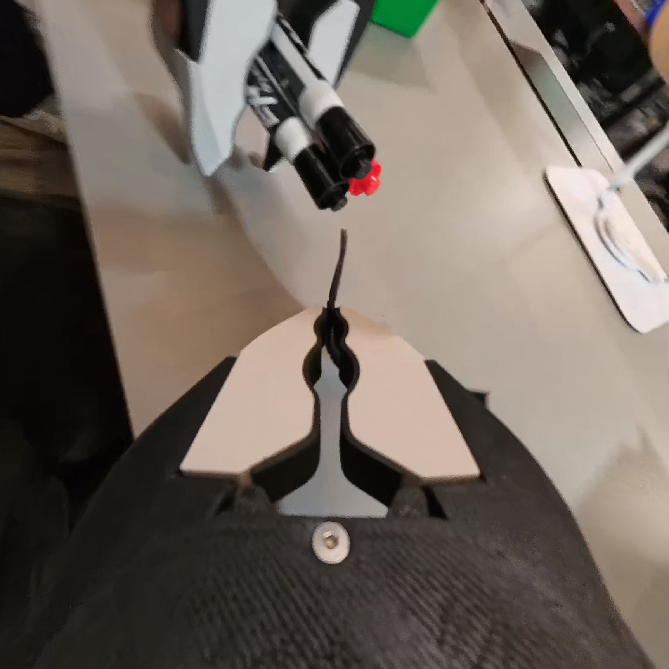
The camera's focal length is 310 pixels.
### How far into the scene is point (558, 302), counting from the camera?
12.2 inches from the camera.

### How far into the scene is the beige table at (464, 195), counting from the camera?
11.9 inches from the camera.

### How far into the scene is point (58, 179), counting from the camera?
32.1 inches from the camera.

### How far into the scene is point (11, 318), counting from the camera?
7.2 inches from the camera.

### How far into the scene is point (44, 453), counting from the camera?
7.4 inches from the camera.

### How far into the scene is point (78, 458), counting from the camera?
8.3 inches from the camera.

